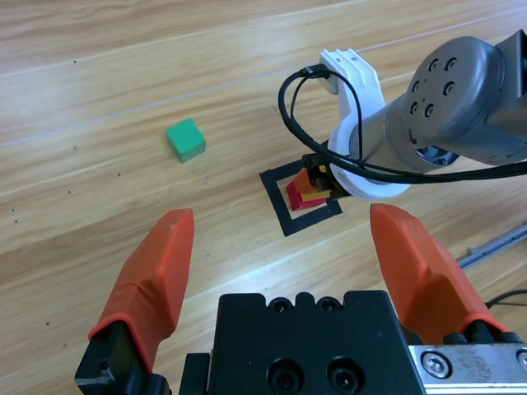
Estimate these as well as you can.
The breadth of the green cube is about 4.4 cm.
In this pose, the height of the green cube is 4.1 cm.
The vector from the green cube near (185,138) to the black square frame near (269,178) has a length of 13.7 cm.
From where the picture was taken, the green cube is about 44.1 cm away.
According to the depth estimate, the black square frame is 49.6 cm from the camera.
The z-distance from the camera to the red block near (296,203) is 47.1 cm.
